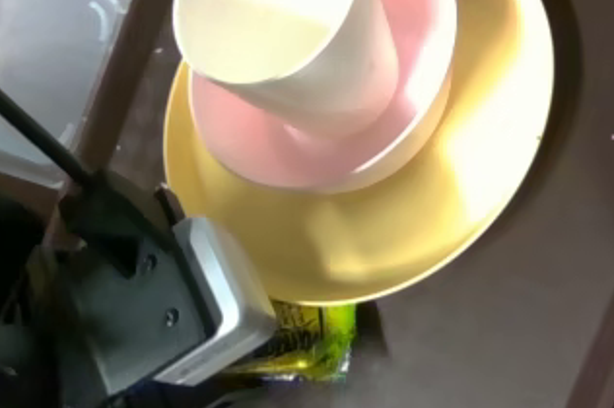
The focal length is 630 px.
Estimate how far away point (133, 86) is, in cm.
36.5
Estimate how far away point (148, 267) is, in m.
0.184
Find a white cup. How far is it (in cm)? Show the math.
Position in the image: (278, 12)
Endpoints: (179, 45), (393, 45)
Size in the image = 393 - 179 = 214 px
Real size ≈ 7.9 cm
Distance from the camera = focal length × real size / size in the image = 630 × 7.9 / 214 = 23.3 cm
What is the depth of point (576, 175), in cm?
24.9
